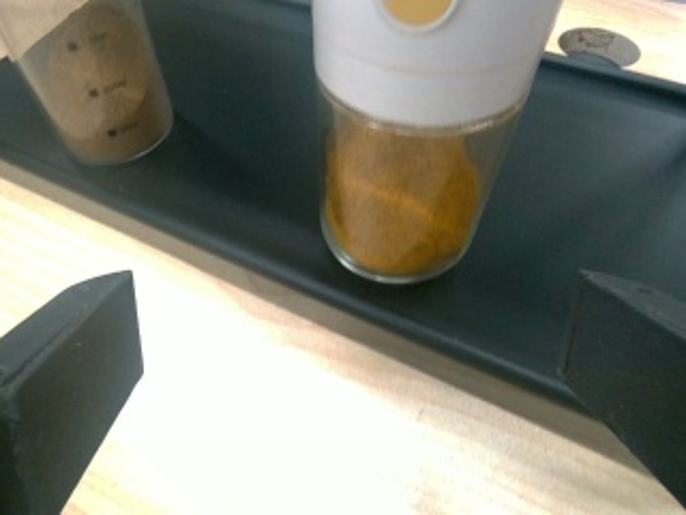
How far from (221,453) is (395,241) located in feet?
0.268

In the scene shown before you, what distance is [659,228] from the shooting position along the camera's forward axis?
0.186 metres

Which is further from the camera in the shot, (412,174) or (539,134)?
(539,134)

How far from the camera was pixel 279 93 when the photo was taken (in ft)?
0.767

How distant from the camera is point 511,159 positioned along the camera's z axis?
208 millimetres

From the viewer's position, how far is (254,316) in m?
0.167

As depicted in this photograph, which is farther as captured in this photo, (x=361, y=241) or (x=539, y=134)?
(x=539, y=134)

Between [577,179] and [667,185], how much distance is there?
0.117ft

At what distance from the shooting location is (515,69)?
106 mm

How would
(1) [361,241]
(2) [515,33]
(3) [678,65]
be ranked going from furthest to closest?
(3) [678,65] → (1) [361,241] → (2) [515,33]

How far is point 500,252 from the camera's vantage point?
17.8cm

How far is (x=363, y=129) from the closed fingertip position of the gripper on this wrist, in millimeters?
41

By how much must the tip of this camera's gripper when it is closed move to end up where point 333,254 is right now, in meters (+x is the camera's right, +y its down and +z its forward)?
(-0.005, -0.010, 0.060)

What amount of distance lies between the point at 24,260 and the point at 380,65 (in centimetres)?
16.3

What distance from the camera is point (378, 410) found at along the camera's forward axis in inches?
5.61

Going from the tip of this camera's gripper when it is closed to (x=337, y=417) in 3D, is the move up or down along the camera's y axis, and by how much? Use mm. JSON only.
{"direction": "down", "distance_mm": 40}

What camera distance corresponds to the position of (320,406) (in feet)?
0.469

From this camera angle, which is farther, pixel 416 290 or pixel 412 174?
pixel 416 290

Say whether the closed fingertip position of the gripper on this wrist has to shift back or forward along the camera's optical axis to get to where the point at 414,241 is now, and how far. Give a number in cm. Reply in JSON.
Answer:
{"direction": "forward", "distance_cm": 3.3}

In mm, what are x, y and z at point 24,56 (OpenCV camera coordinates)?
(-114, -72, 157)

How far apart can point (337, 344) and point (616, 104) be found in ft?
0.607

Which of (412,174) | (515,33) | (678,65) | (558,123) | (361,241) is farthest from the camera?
(678,65)

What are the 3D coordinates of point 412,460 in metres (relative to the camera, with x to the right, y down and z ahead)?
(0.019, 0.057, 0.133)

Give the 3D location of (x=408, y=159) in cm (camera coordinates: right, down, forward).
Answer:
(1.6, -2.5, 12.0)

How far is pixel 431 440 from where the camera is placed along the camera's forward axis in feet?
0.448

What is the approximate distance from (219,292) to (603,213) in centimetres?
15.3

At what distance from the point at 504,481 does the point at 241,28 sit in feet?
0.856
